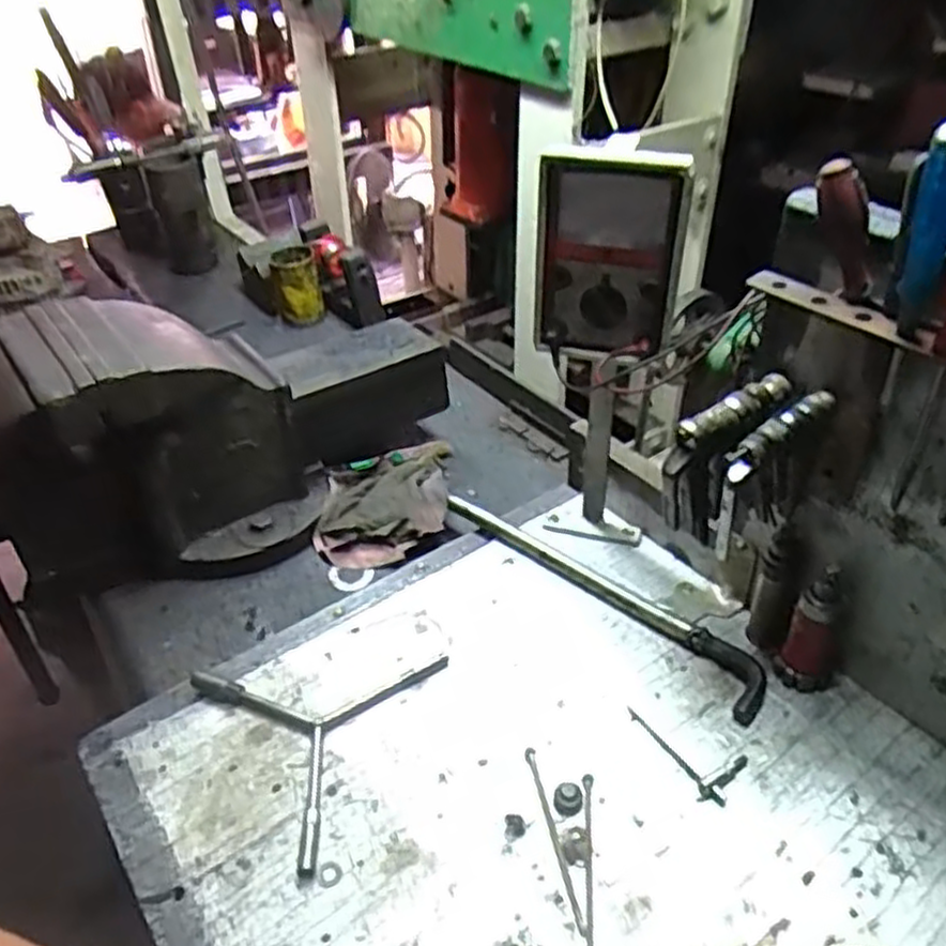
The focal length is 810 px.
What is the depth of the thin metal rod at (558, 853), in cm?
62.4
